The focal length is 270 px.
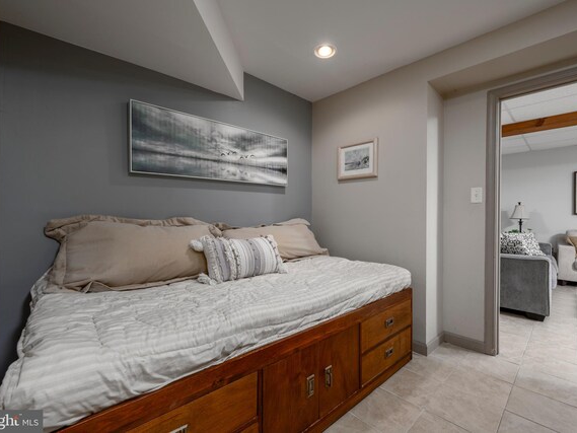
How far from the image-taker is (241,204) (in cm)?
248

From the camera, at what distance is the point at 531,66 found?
6.26 ft

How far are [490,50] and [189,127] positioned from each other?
2239 millimetres

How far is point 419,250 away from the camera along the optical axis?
7.21 feet

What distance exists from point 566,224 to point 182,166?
647 centimetres

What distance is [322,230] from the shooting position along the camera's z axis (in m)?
2.98

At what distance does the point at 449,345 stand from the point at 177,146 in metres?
2.78

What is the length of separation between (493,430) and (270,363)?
1246mm

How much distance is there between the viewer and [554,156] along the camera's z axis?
4.95 m

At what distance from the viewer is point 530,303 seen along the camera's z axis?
2830mm

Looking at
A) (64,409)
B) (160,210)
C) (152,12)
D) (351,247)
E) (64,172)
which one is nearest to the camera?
(64,409)

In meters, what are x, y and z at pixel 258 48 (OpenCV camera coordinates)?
(-0.23, -1.30, 2.11)

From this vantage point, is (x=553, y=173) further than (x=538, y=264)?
Yes

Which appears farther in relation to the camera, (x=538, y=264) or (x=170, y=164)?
(x=538, y=264)

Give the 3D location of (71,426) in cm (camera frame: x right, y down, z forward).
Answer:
(-57, 55, 73)

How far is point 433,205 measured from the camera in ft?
7.39

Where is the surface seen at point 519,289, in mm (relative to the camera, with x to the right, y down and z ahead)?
(2545, 803, 2904)

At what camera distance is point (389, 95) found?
239 cm

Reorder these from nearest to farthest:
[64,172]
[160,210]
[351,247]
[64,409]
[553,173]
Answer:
[64,409], [64,172], [160,210], [351,247], [553,173]

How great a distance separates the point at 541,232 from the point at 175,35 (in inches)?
260

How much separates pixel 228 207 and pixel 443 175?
1.93 m

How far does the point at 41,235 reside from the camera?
162 centimetres
